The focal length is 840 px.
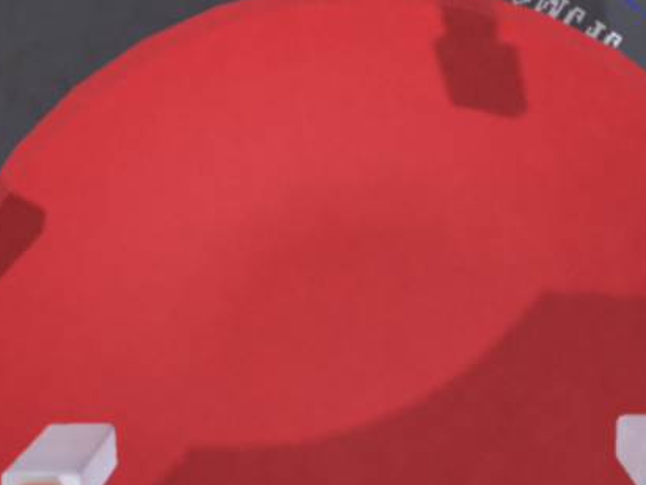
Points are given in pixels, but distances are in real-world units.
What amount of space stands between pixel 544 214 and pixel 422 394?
1.76 inches

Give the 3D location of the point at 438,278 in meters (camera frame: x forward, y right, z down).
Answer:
(0.169, 0.023, 0.007)

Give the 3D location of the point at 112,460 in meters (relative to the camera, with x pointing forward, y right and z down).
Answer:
(0.129, -0.031, 0.033)

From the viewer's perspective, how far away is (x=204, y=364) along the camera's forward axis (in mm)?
173

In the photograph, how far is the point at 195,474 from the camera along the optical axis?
6.91 inches

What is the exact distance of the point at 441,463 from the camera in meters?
0.175

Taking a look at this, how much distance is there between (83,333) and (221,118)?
0.048 metres

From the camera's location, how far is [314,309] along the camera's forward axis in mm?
171

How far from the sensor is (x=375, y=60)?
5.67 inches

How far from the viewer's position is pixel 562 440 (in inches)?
6.76

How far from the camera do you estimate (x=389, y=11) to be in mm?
131

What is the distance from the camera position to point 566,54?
0.427ft
